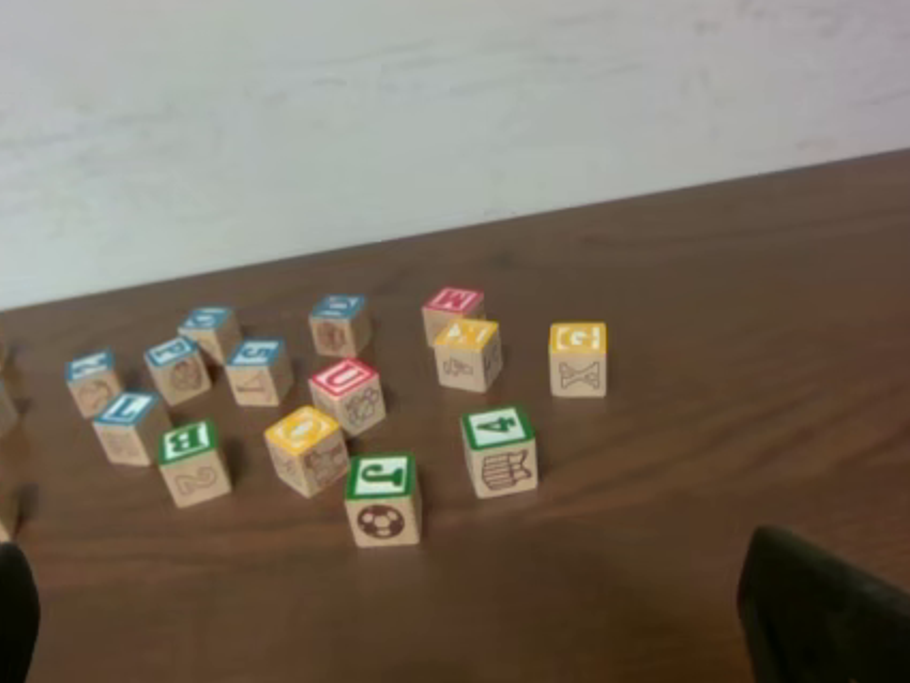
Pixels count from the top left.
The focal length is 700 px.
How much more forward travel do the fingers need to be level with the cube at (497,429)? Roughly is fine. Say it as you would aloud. Two hundred fourteen millimetres.
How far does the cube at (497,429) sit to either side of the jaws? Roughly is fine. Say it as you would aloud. Right fifty-seven millimetres.
